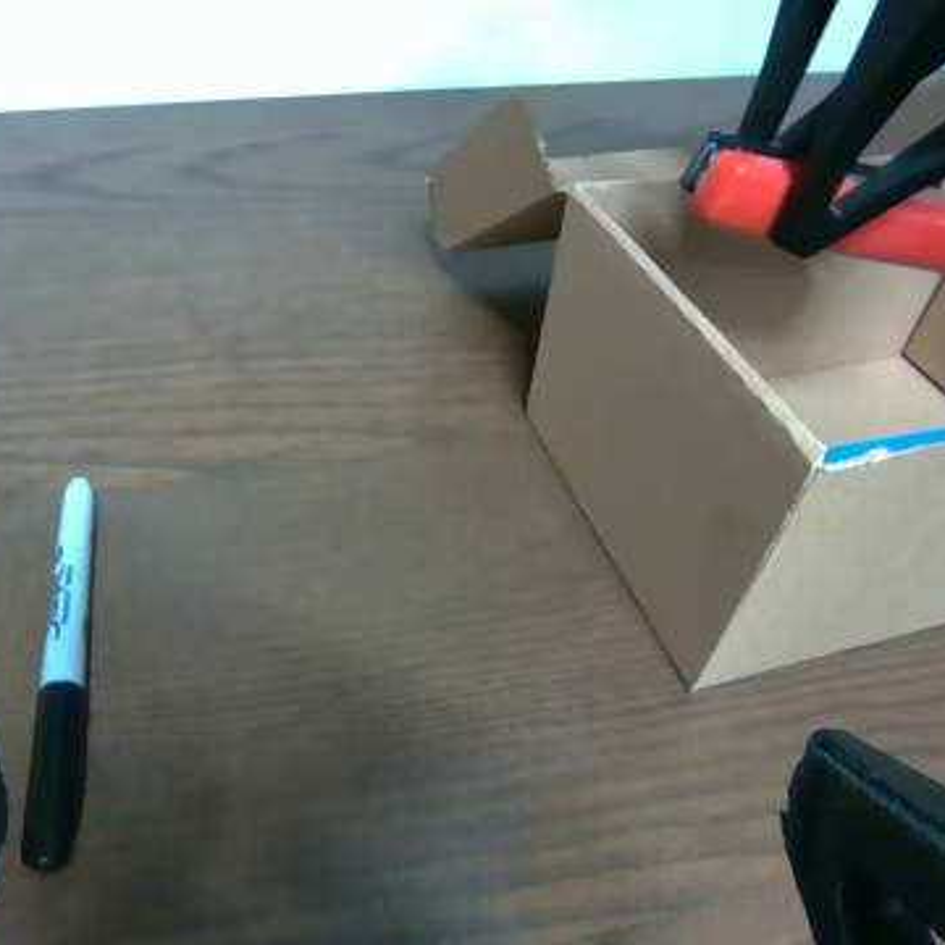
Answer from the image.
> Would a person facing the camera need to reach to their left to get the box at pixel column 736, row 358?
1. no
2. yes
2. yes
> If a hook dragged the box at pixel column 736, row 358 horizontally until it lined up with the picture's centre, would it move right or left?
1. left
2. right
1. left
